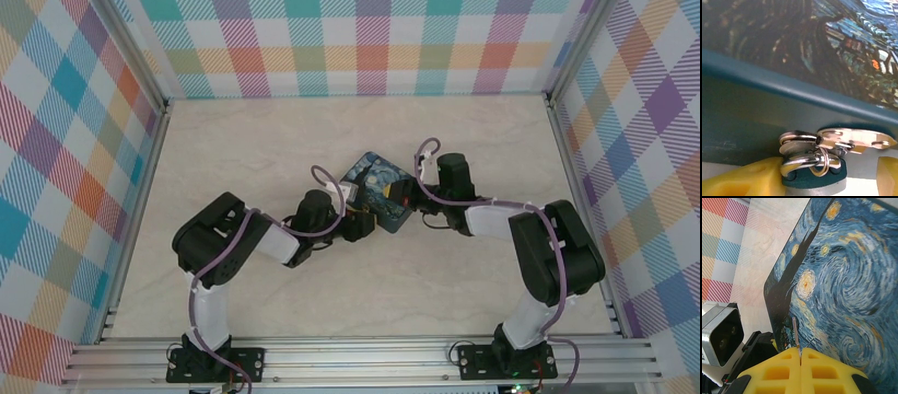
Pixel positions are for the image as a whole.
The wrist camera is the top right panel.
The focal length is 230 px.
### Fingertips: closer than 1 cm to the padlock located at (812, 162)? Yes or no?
No.

